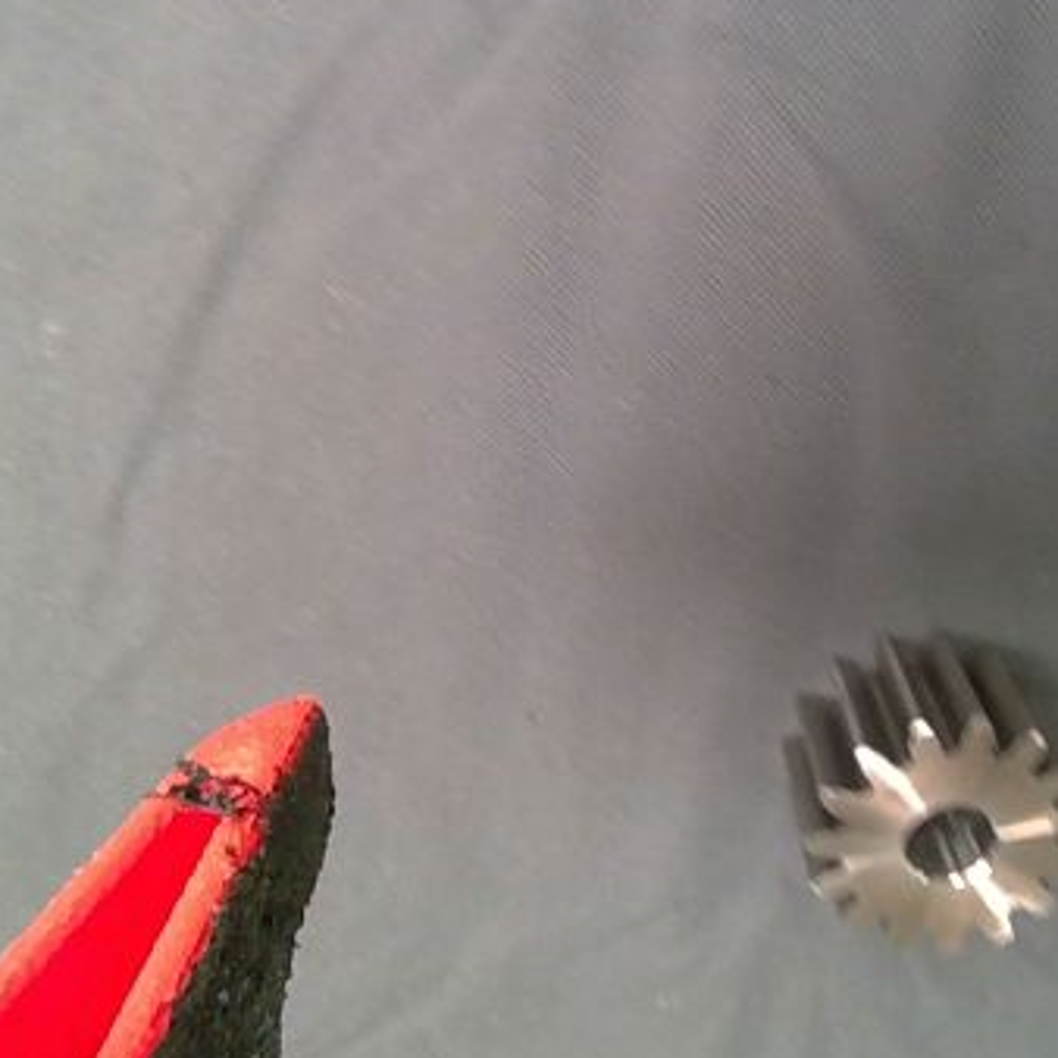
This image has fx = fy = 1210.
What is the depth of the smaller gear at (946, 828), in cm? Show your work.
Real span ≈ 5.5 cm
Edges: (907, 639), (969, 939)
Span in pixels = √((969 − 907)² + (939 − 639)²) = 306 px
Distance from the camera = focal length × real span / span in pixels = 1210 × 5.5 / 306 = 21.7 cm
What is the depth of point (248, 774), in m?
0.079
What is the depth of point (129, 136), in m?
0.186
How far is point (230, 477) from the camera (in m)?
0.202
